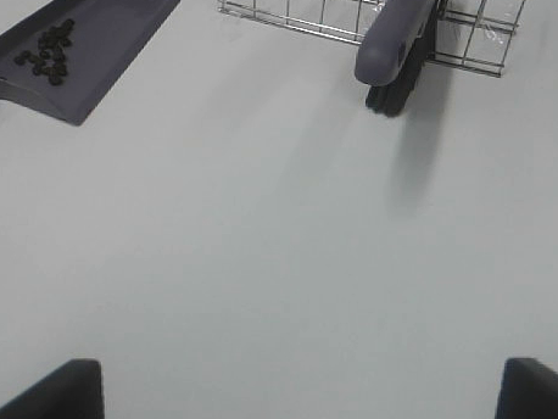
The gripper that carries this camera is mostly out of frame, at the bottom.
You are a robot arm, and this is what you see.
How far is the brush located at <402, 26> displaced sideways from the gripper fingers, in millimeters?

Right: 77 millimeters

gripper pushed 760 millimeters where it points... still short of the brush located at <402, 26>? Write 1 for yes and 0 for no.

0

